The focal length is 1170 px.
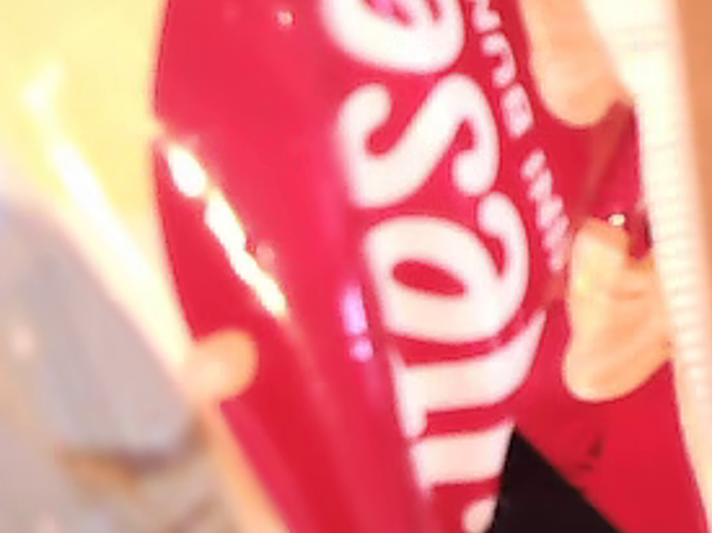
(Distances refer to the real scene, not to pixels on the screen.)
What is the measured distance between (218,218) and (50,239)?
0.012m

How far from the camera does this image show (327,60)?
0.299 feet

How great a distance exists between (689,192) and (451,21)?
0.119 meters

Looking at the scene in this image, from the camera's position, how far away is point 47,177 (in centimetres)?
7.9

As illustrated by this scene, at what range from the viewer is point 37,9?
8.1cm

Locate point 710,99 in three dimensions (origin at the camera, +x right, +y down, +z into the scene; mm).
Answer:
(65, -31, 210)

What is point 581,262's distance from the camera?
4.36 inches

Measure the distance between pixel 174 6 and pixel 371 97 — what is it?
1.7 cm

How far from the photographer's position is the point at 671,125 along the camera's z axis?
0.680 ft

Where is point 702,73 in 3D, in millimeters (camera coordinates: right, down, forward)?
(64, -35, 210)

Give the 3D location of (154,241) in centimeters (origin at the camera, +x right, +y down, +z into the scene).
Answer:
(-1.4, -0.2, 8.2)

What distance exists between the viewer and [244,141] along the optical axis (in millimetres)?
86

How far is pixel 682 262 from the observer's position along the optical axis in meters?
0.207

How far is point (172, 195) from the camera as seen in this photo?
83mm

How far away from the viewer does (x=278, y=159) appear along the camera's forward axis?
0.287ft

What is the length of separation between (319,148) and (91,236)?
0.063 feet
